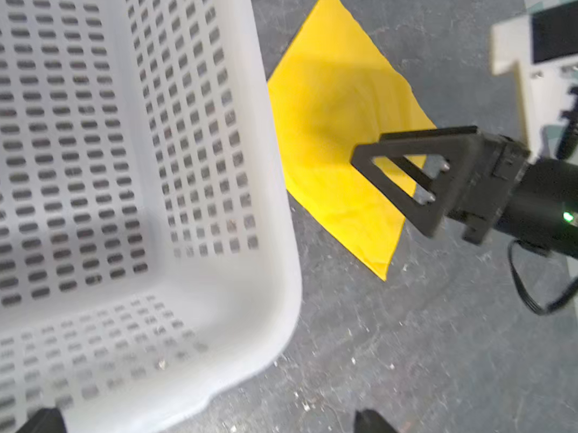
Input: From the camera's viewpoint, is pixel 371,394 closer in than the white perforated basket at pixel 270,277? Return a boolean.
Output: False
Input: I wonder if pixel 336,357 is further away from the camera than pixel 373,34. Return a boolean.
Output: False
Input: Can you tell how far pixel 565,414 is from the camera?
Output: About 23 in
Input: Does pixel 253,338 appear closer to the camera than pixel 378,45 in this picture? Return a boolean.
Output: True
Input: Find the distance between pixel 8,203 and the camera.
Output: About 7 in
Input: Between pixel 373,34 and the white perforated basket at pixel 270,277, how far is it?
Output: About 13 in
